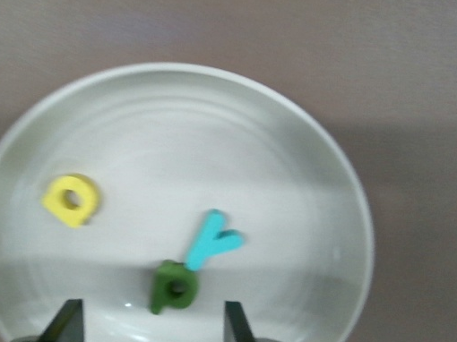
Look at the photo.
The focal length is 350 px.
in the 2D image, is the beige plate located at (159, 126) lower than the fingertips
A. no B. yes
A

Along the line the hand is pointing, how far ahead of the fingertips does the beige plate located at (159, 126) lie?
1.5 centimetres

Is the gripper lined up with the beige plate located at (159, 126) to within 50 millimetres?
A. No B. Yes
A

